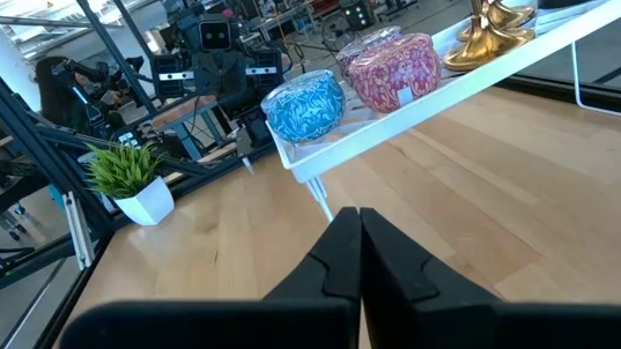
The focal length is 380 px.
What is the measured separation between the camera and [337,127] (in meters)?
0.282

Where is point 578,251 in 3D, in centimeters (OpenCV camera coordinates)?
(20.1, 5.8, 27.2)

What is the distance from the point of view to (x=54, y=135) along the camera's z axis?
0.679m

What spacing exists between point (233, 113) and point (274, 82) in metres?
0.170

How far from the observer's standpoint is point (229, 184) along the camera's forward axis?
2.312 ft

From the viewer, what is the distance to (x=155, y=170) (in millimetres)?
692

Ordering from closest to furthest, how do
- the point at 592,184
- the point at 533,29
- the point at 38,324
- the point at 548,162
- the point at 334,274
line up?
the point at 334,274 → the point at 533,29 → the point at 592,184 → the point at 548,162 → the point at 38,324

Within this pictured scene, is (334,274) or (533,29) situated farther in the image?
(533,29)

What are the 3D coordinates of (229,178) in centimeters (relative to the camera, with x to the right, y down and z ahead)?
(-15.5, 0.7, 72.9)

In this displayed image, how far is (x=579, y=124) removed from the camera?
1.305ft

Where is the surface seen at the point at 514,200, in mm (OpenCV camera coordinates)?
(194, 25, 348)

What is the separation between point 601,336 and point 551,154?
1.354ft

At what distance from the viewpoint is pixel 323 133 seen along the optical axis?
0.911 ft

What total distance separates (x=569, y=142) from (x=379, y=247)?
0.400 m

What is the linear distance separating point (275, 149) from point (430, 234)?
1.454 ft

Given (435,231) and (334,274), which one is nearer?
(334,274)

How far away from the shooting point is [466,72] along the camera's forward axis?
0.903 feet

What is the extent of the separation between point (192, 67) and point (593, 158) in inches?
20.10

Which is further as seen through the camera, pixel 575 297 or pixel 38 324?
pixel 38 324

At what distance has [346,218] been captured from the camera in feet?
0.315

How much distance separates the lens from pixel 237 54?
548 mm

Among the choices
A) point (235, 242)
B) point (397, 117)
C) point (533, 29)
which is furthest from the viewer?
point (235, 242)

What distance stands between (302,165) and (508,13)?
228 mm
